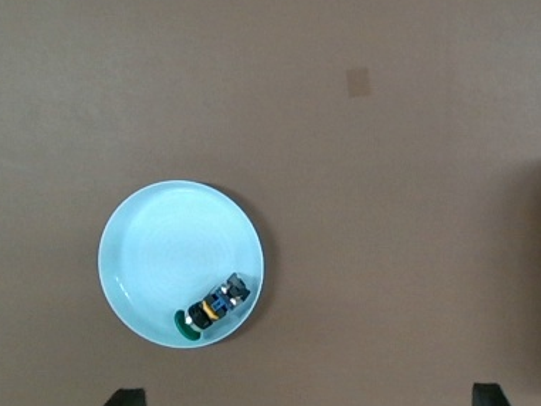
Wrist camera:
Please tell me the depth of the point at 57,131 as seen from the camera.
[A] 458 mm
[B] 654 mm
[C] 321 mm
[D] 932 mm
[B]
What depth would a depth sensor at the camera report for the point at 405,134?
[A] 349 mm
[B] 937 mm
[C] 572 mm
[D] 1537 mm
[C]
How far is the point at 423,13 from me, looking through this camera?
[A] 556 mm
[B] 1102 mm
[A]
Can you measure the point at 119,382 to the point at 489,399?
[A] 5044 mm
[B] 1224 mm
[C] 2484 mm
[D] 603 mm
[D]
